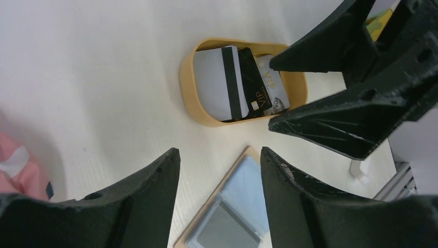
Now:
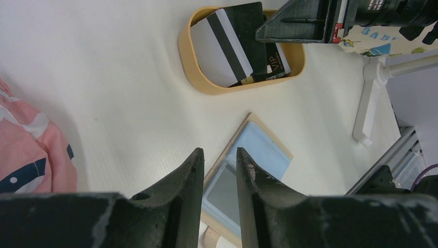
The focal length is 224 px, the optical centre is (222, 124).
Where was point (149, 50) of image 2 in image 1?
[148, 77]
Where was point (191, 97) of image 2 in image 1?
[188, 128]
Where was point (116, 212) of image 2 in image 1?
on the gripper
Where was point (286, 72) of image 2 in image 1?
[285, 107]
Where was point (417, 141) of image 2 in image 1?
[412, 177]
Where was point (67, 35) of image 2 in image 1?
[62, 59]
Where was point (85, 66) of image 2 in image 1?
[78, 92]
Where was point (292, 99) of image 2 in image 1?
hidden
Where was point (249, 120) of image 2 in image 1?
[246, 154]
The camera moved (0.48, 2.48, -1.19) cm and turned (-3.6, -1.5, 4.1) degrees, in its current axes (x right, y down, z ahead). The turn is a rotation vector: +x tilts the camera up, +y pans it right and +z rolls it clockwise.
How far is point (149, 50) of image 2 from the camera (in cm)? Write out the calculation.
Match in image 1: (148, 77)
Lens distortion: small
Without the rotation = (148, 77) rotated by (3.6, 1.5, -4.1) degrees = (150, 68)
Shift in y = 68 - 50 = 18 px
Pixels from centre = 68 - 124 = -56 px
Depth = (focal length × move down - pixels from centre × move ahead) / shift = (224 × 2.48 - (-56) × (-1.19)) / 18 = (555.52 - 66.64) / 18 = 488.88 / 18 = 27.2 cm
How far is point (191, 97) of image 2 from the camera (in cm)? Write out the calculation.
Match in image 1: (188, 128)
Lens distortion: small
Without the rotation = (188, 128) rotated by (3.6, 1.5, -4.1) degrees = (194, 116)
Shift in y = 116 - 97 = 19 px
Pixels from centre = 116 - 124 = -8 px
Depth = (focal length × move down - pixels from centre × move ahead) / shift = (224 × 2.48 - (-8) × (-1.19)) / 19 = (555.52 - 9.52) / 19 = 546 / 19 = 28.7 cm
